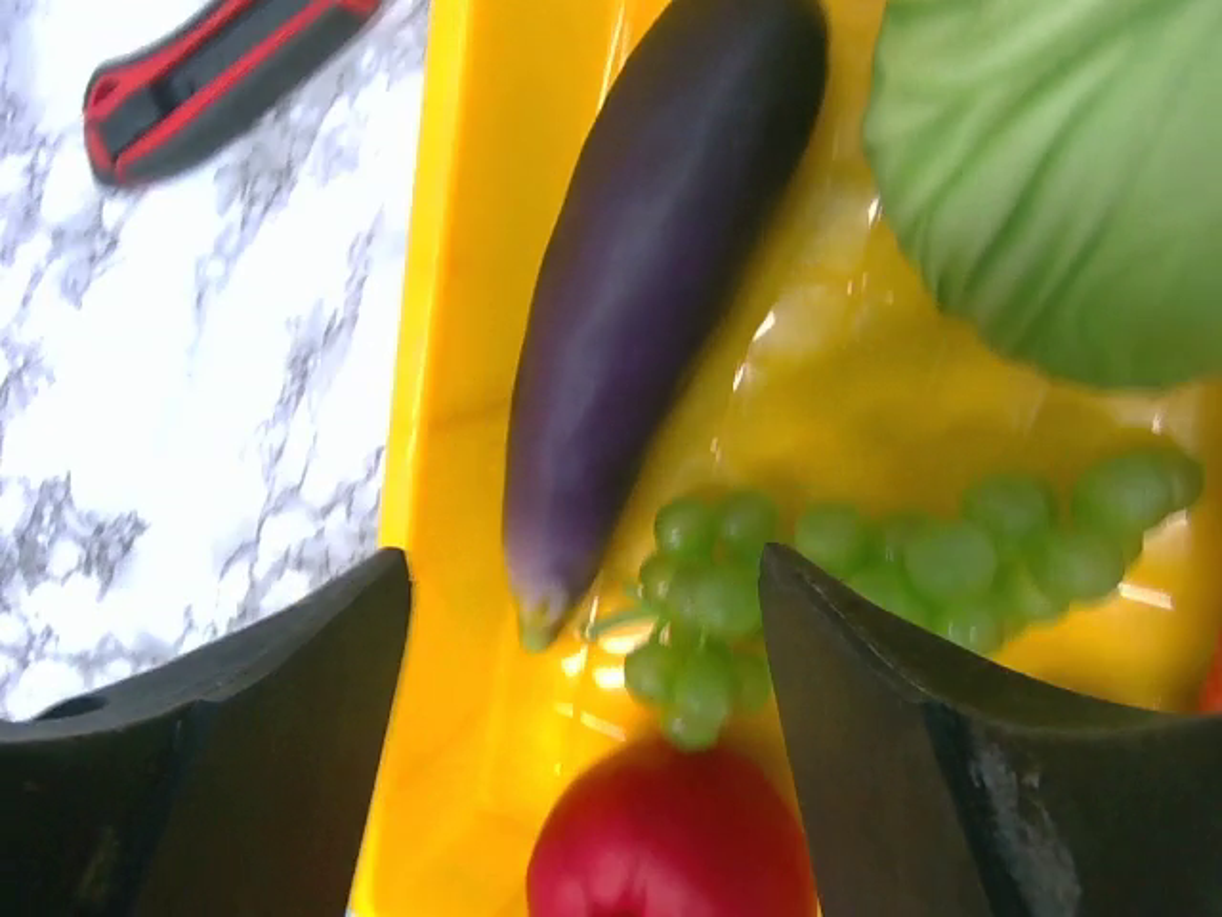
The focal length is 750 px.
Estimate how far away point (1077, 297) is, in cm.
11.5
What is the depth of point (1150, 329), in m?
0.11
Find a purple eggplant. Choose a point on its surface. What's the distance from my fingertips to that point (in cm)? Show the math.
Where the fingertips would meet: pixel (585, 562), depth: about 14.9 cm
Purple eggplant: pixel (701, 128), depth: about 15.9 cm
Forward = object depth - fingertip depth = 15.9 - 14.9 = 1.0 cm
Right of the fingertips: about 2.4 cm
Down from the fingertips: about -9.1 cm
Straight-line distance = sqrt(forward^2 + right^2 + down^2) = sqrt(1.0^2 + 2.4^2 + (-9.1)^2) = 9.5 cm
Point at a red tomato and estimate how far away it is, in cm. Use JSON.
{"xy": [663, 831], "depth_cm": 19.4}
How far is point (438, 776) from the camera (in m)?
0.26
